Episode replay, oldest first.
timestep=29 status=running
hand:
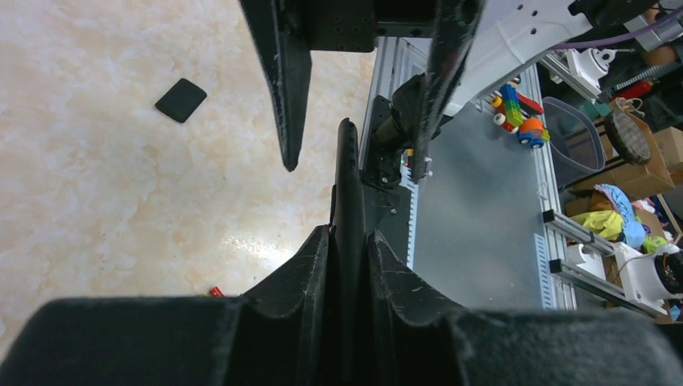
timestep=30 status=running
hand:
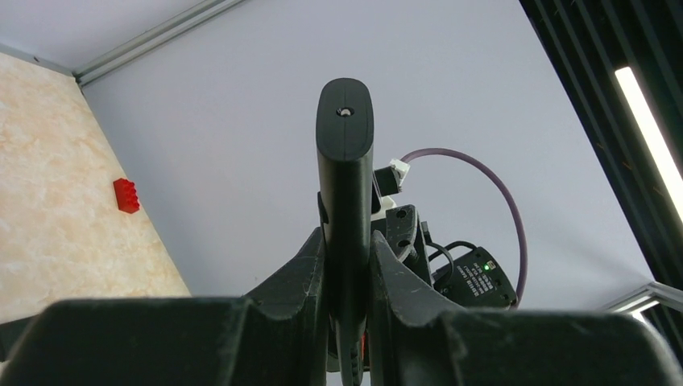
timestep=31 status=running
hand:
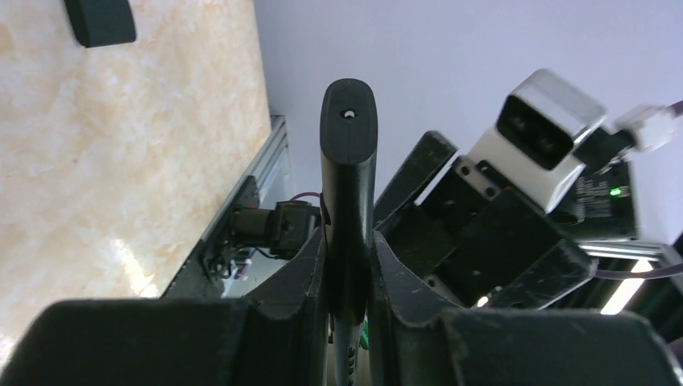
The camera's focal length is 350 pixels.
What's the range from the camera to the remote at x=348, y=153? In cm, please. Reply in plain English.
The distance from the camera to the remote at x=348, y=153 is 8.6cm.
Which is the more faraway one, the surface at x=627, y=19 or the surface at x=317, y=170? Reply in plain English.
Looking at the surface at x=627, y=19 and the surface at x=317, y=170, the one further back is the surface at x=317, y=170.
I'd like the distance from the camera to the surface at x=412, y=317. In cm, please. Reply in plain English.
The surface at x=412, y=317 sits 6.7cm from the camera.
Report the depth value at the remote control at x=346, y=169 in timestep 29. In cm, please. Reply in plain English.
The remote control at x=346, y=169 in timestep 29 appears at a camera distance of 15.9cm.
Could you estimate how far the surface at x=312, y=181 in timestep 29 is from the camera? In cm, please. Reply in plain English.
The camera is separated from the surface at x=312, y=181 in timestep 29 by 52.7cm.
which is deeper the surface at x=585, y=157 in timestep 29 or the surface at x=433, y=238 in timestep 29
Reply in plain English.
Comparing how far the surface at x=585, y=157 in timestep 29 and the surface at x=433, y=238 in timestep 29 are from the camera, the farther is the surface at x=585, y=157 in timestep 29.
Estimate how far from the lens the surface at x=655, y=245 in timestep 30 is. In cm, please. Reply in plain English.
The distance between the lens and the surface at x=655, y=245 in timestep 30 is 210.3cm.
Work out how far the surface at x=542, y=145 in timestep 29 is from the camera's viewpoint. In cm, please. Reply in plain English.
From the look of it, the surface at x=542, y=145 in timestep 29 is 91.3cm from the camera.
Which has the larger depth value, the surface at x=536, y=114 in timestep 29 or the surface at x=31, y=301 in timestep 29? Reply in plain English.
Of the pair the surface at x=536, y=114 in timestep 29 and the surface at x=31, y=301 in timestep 29, the one farther out is the surface at x=536, y=114 in timestep 29.
